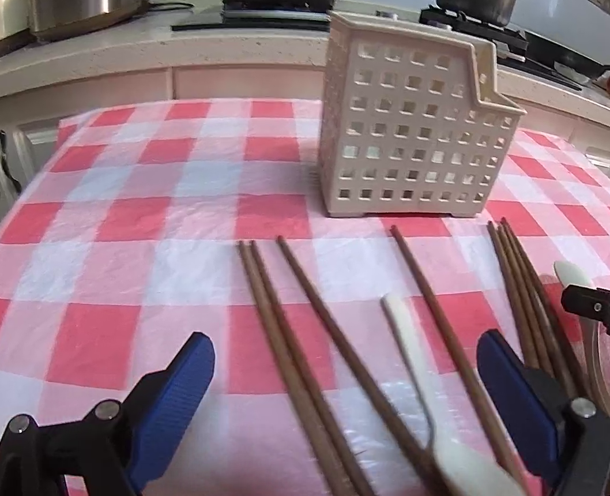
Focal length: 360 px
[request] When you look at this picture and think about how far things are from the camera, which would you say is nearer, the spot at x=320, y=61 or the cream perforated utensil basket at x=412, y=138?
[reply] The cream perforated utensil basket at x=412, y=138 sits closer.
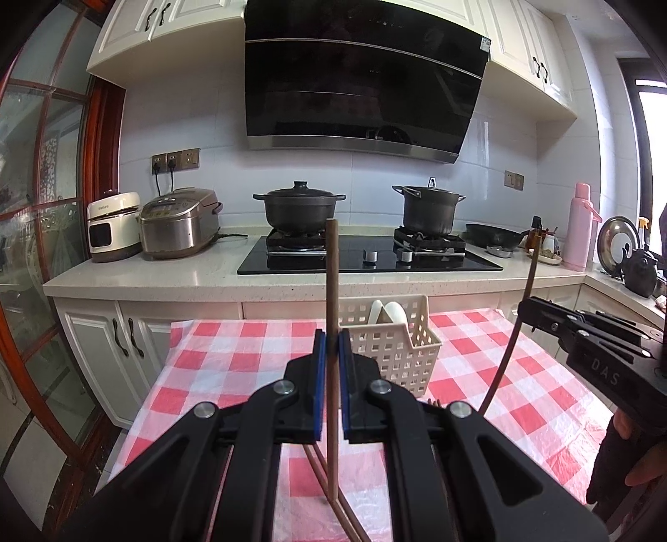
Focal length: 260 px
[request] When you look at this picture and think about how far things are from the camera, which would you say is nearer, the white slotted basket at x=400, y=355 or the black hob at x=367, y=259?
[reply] The white slotted basket sits closer.
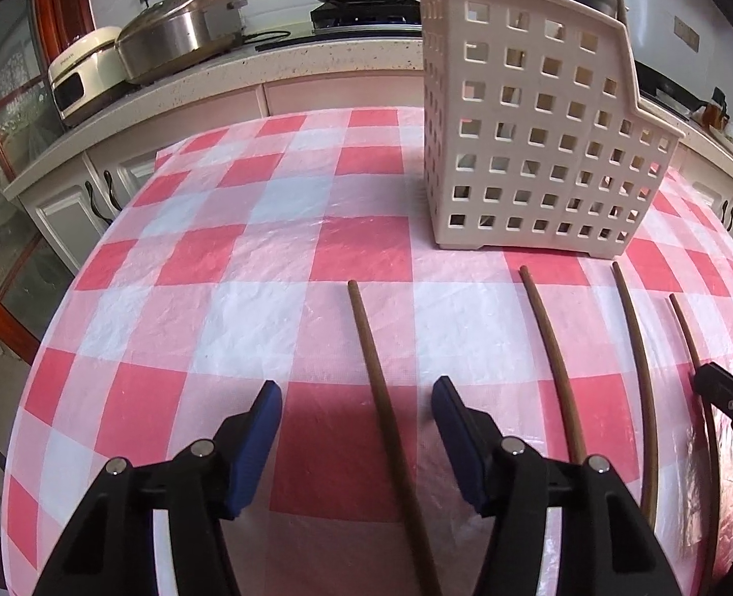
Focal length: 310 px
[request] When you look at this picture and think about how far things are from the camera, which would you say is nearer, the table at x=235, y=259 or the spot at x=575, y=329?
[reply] The spot at x=575, y=329 sits closer.
